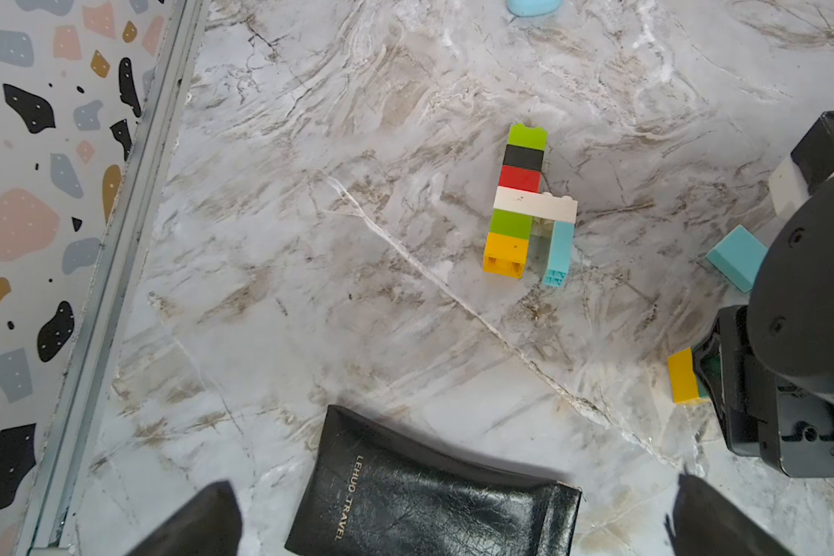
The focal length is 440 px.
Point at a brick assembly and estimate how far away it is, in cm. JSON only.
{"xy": [519, 204], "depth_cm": 34.5}
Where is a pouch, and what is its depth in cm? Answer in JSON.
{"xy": [432, 523], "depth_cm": 28.0}
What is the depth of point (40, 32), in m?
0.373
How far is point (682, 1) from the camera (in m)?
0.461
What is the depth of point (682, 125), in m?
0.406
